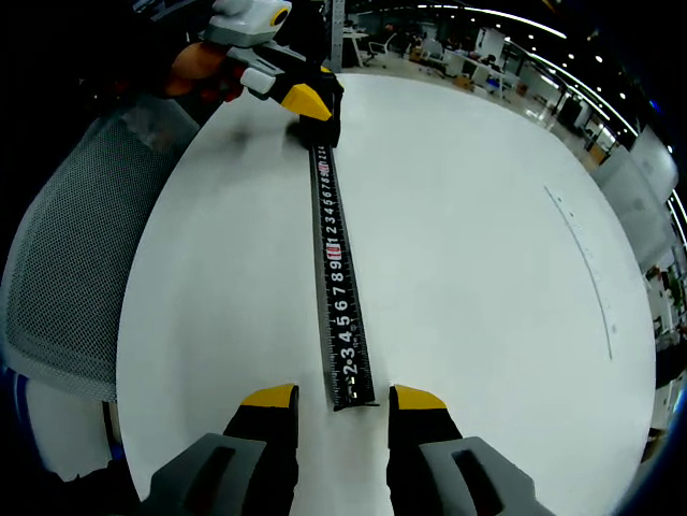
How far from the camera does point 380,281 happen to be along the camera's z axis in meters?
0.165

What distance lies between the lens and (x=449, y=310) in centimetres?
15.8

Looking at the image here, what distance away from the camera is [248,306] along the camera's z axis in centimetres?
14.9

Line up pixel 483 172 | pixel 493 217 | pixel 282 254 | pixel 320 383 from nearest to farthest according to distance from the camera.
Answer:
pixel 320 383, pixel 282 254, pixel 493 217, pixel 483 172

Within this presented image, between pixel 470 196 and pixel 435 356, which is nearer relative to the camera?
pixel 435 356

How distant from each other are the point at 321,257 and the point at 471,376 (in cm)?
14.2

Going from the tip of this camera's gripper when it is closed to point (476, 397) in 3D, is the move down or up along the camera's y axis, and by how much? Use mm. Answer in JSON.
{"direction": "down", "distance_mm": 29}

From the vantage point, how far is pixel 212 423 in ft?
0.361

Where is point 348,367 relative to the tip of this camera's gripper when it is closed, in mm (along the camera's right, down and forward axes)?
(-3, -7, 0)

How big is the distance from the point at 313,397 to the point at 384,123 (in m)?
0.338

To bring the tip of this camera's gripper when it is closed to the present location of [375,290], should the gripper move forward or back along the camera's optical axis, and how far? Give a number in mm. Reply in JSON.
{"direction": "forward", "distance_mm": 36}

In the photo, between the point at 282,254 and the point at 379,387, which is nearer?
the point at 379,387

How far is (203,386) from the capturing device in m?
0.121

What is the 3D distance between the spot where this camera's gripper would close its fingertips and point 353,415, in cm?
2.8

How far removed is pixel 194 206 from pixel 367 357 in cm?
21.2

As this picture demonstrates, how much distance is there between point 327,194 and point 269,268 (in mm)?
81

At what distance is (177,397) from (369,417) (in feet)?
0.453

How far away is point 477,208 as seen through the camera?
210 millimetres

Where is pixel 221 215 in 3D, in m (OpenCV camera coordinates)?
(-0.115, -0.053, 0.183)

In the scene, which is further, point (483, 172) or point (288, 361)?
point (483, 172)

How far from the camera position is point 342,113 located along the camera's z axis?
28.0 centimetres

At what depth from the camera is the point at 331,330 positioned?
0.445 feet

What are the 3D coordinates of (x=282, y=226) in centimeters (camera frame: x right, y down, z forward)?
(-5.3, -3.9, 18.1)

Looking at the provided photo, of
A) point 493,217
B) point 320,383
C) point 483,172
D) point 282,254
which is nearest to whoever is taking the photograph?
point 320,383

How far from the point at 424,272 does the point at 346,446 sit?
138mm

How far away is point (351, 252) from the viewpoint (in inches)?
6.84

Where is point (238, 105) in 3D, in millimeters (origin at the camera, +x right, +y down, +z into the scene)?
(-198, -307, 300)
